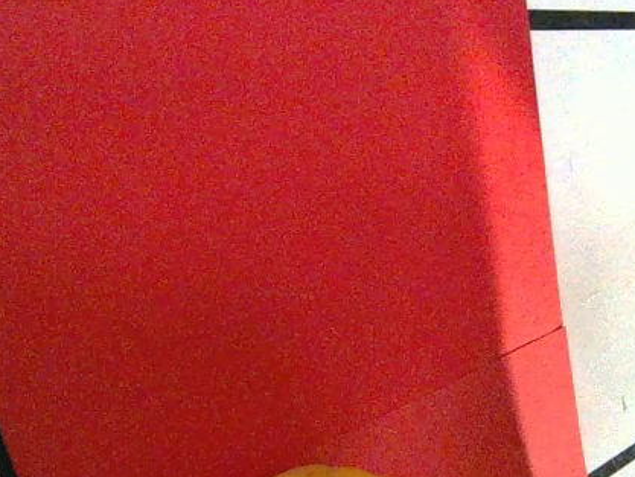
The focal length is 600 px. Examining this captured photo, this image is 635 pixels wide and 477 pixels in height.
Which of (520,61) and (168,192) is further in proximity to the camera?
(520,61)

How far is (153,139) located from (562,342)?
9.3 cm

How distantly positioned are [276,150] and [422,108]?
3.0 centimetres

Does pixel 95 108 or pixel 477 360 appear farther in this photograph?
pixel 477 360

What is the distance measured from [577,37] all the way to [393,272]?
0.070m

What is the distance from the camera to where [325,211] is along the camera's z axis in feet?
0.309

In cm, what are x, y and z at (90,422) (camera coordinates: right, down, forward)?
(-2.9, 2.3, 7.4)

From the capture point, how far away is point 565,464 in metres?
0.127

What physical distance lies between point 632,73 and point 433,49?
0.206 feet

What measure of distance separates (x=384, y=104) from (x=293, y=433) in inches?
2.15

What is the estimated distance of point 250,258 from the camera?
0.087 m

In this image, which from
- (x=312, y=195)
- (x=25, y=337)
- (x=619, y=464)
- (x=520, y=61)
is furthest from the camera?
(x=619, y=464)

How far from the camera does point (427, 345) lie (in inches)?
4.15

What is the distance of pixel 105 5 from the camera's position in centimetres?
7.7

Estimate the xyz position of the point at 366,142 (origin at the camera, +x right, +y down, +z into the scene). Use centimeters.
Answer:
(0.8, -1.5, 9.9)

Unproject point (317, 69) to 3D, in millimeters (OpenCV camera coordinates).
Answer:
(0, -26, 94)

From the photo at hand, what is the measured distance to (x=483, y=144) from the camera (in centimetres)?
11.3

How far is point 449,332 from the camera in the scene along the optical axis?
109mm

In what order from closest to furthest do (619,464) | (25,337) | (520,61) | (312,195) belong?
(25,337)
(312,195)
(520,61)
(619,464)

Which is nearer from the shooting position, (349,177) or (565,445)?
(349,177)

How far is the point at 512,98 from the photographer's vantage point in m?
0.118

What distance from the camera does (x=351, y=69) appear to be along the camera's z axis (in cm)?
9.7

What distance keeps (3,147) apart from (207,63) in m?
0.029
